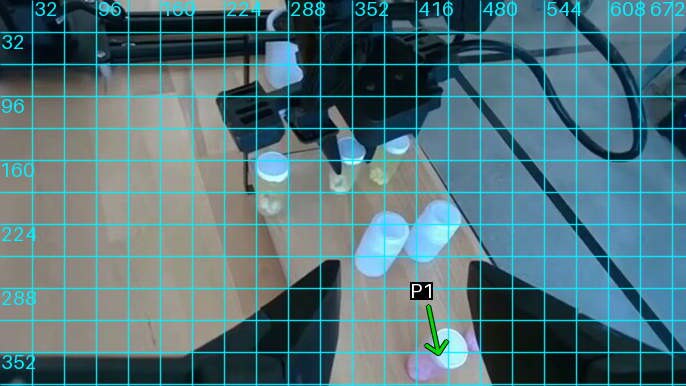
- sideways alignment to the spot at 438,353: Right 0.038 metres
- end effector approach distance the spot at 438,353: 0.121 metres
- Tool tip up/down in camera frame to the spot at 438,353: Down
